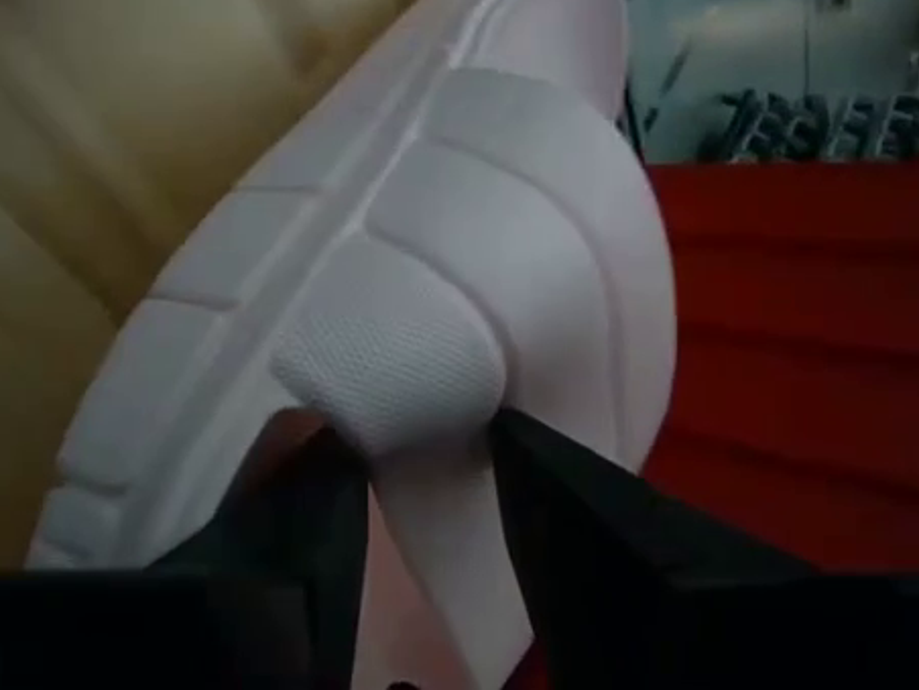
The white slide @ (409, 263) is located 0.033 metres from the end effector's fingertips.
